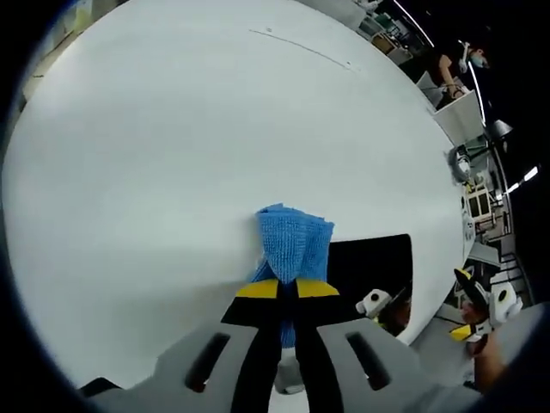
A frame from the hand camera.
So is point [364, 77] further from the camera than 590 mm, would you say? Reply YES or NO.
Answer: NO.
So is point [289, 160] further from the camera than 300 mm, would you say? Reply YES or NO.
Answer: NO.
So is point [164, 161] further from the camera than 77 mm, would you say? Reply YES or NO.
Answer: YES.
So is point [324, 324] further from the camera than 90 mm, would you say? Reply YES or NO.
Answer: NO.
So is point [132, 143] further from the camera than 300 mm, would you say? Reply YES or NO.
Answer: NO.
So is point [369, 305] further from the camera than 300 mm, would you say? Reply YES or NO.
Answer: NO.
